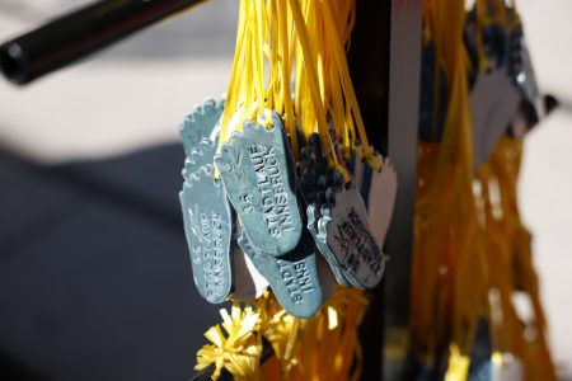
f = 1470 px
Who's closer to the camera, pixel (423, 210) or the footprint-shaped medal at (262, 186)?
the footprint-shaped medal at (262, 186)
Distance between pixel (421, 245) and the footprint-shaped medal at (262, 186) please
Measure in centimetres.
25.1 centimeters
Range to pixel (29, 66), in centimetres?
69.5 centimeters
Tell me which of pixel (301, 131) and pixel (421, 245) is more distant from the lens.
pixel (421, 245)
Distance of pixel (29, 66) relative to pixel (423, 210), in centimetres?
41.5 centimeters
